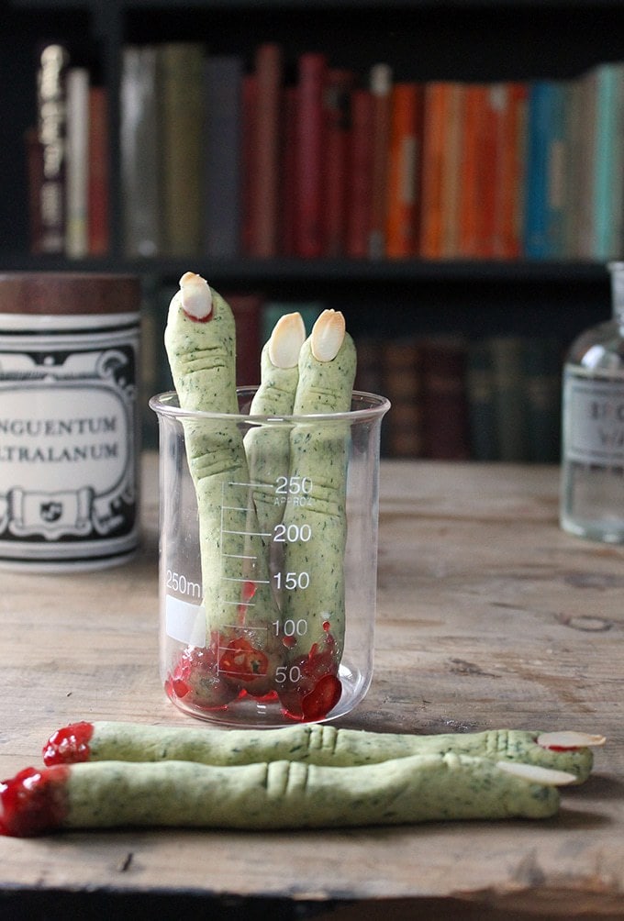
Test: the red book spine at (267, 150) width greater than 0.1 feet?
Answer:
No
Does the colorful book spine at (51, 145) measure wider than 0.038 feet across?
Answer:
Yes
